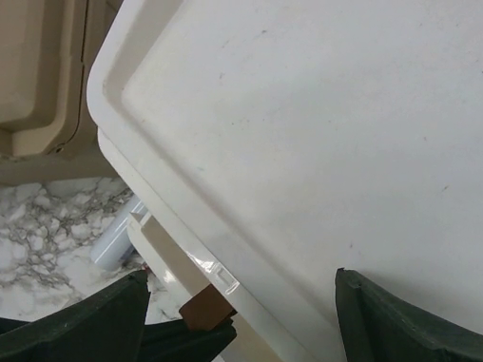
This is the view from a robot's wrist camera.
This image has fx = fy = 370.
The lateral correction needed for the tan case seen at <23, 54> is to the left.
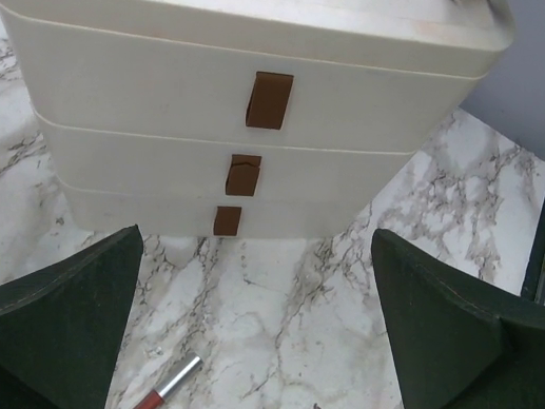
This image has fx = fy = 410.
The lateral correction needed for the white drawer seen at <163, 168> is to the left.
